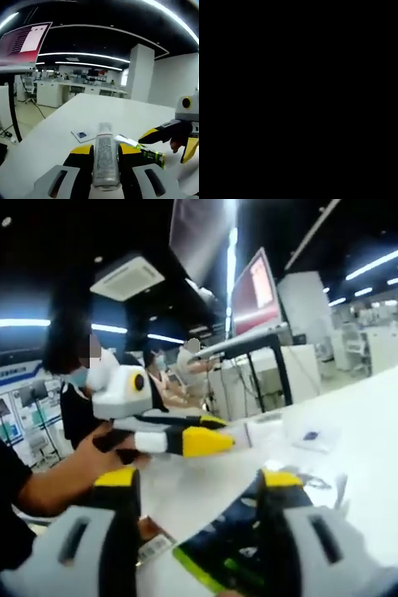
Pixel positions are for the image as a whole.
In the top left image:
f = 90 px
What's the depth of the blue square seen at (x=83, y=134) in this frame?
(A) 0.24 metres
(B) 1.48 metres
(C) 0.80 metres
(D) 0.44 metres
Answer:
(A) 0.24 metres
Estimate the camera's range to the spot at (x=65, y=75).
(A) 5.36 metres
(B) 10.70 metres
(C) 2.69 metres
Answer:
(A) 5.36 metres
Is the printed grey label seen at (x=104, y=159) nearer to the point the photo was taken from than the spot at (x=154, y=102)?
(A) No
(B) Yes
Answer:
(B) Yes
